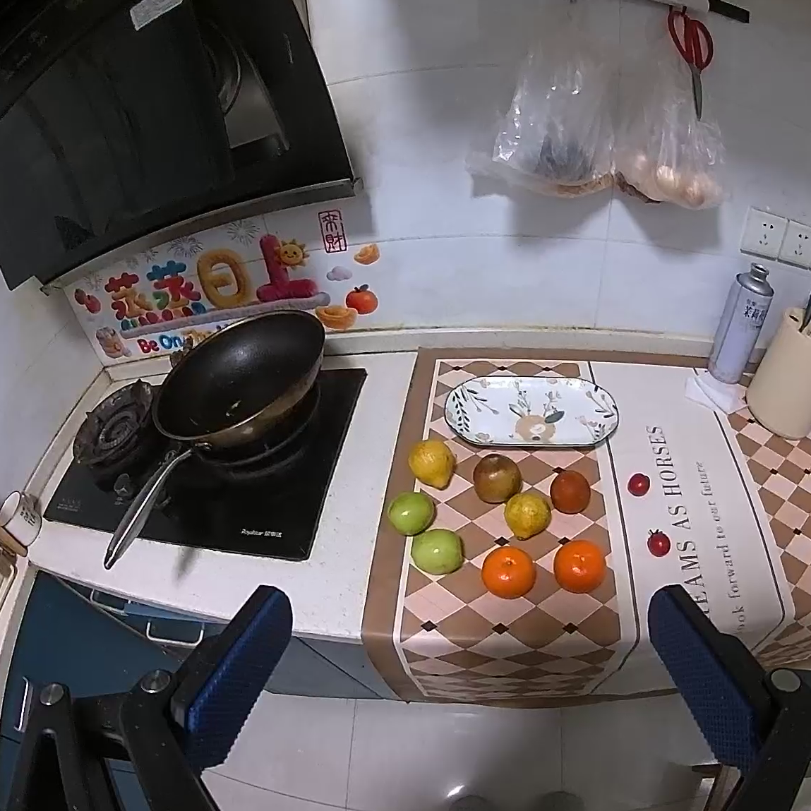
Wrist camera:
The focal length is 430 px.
[request] If you walked around to the far side and faced the camera, would the black wok @ (240, 381) be on your right or left relative to the small orange @ (507, 569)? Answer in JSON.
[reply] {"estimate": "right"}
[request] After turning the picture upside down, would the green fruit @ (413, 512) end up nearer the top edge than the black wok @ (240, 381)? Answer in JSON.
[reply] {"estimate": "yes"}
[request] Comparing the plate @ (487, 410) with the green fruit @ (413, 512), is it an error to call the plate @ (487, 410) the larger one? Answer in JSON.
[reply] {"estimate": "no"}
[request] Which would more easily pass through a narrow gap, the plate @ (487, 410) or the green fruit @ (413, 512)? Answer in JSON.
[reply] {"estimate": "the green fruit"}
[request] For someone standing across from the camera and looking straight back at it, is the black wok @ (240, 381) to the right or left of the green fruit @ (413, 512)? Answer in JSON.
[reply] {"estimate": "right"}
[request] If this were one lens of a stereo pair, which would show the larger disparity between left and right images: the small orange @ (507, 569) or the black wok @ (240, 381)? Answer in JSON.
[reply] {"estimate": "the small orange"}
